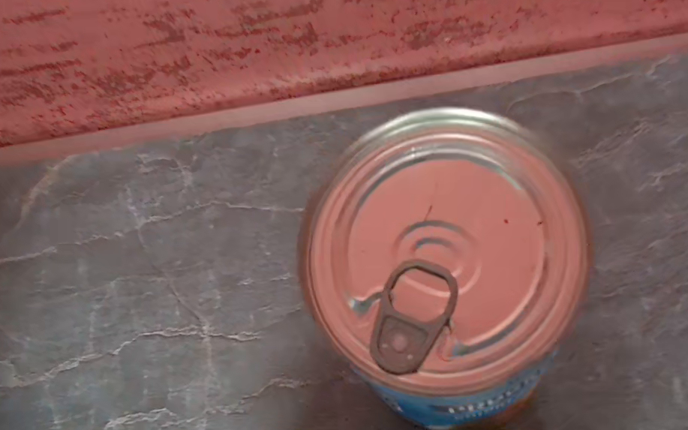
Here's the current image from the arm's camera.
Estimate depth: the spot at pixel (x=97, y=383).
10.9 inches
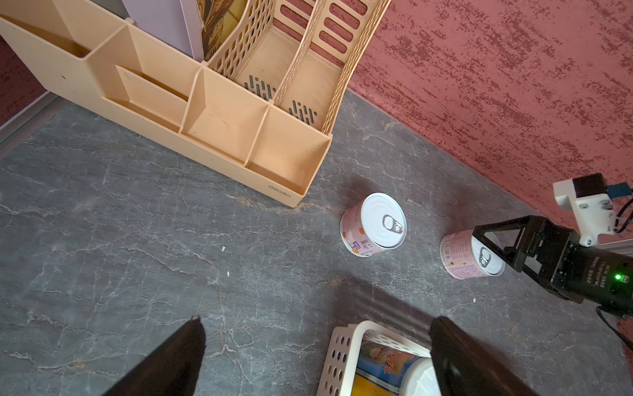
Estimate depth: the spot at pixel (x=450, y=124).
20.2 inches
